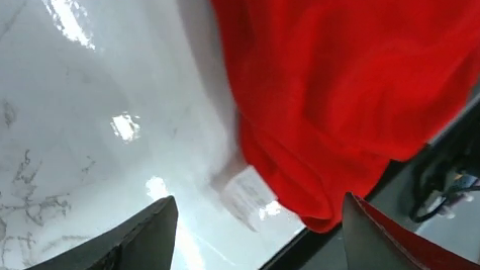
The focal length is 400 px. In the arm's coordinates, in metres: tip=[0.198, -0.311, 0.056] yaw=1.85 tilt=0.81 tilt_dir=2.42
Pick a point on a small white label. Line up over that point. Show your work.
Small white label: at (248, 195)
Spot straight below the gripper: (187, 160)
Error right in the picture ≈ 0.028 m
Error up in the picture ≈ -0.028 m
Picture right, in the arm's axes = (cos(yaw), sin(yaw)) = (cos(1.85), sin(1.85)) = (-0.276, 0.961)
Picture up, in the arm's axes = (-sin(yaw), cos(yaw)) = (-0.961, -0.276)
Move = error right × picture right + error up × picture up = 0.028 × (-0.276, 0.961) + (-0.028) × (-0.961, -0.276) = (0.019, 0.035) m
New position = tip + move = (0.198, -0.311) + (0.019, 0.035) = (0.217, -0.276) m
Length of the move = √(0.019² + 0.035²) = 0.040 m
Lined up before the move (within 0.02 m)? 0.040 ≥ 0.02, so no
